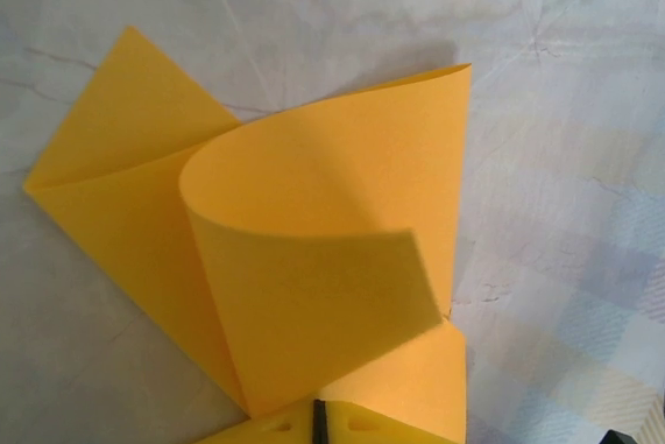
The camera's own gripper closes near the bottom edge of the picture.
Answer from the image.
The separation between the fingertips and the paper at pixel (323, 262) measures 43mm.
